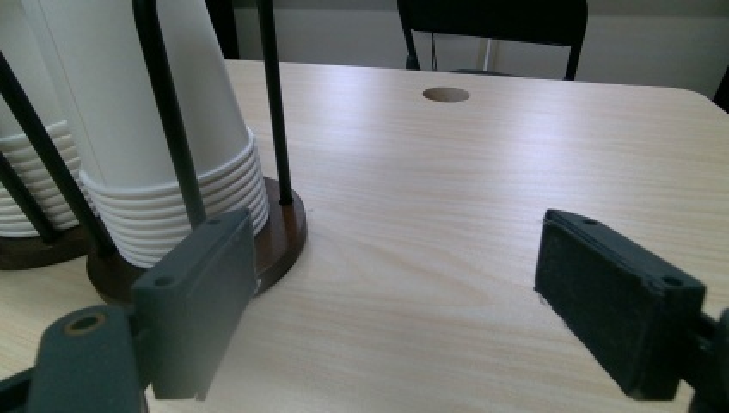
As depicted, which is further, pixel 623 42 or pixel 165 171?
pixel 623 42

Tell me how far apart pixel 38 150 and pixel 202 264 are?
0.129m

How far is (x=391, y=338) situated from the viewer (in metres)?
0.152

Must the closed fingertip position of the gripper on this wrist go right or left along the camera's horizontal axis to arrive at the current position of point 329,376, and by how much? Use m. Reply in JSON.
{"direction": "left", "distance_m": 0.022}

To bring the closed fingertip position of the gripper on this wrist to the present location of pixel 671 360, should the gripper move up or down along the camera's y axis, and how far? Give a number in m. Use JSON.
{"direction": "down", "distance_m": 0.021}

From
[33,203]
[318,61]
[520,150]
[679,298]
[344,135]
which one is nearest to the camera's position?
[679,298]

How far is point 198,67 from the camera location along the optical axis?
0.141m

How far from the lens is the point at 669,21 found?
45.73 inches

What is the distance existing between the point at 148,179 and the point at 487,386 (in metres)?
0.149

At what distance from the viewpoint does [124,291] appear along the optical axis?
0.529 feet

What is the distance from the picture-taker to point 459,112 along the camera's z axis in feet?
1.155

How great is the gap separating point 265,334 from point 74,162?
0.135 meters

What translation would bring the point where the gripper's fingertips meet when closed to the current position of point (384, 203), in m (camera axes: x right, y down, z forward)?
(0.004, -0.008, 0.118)

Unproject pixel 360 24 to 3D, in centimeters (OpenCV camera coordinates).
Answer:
(-1.5, -70.5, 145.2)

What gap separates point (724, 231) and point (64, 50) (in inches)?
12.27

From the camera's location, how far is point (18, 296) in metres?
0.174

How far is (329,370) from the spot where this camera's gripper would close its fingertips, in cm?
6.6

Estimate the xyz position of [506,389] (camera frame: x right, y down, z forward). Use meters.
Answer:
(0.051, 0.066, 0.133)

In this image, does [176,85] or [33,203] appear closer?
[176,85]

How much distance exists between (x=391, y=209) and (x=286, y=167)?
67mm

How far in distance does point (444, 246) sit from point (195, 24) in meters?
0.150

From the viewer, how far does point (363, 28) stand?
145.4 cm

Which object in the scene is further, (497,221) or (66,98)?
(497,221)

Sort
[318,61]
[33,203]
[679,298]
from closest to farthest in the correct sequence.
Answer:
[679,298] < [33,203] < [318,61]

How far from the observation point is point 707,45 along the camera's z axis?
1160 millimetres

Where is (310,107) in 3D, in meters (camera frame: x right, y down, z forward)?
(-0.053, -0.098, 0.372)

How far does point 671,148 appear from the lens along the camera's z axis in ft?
0.930
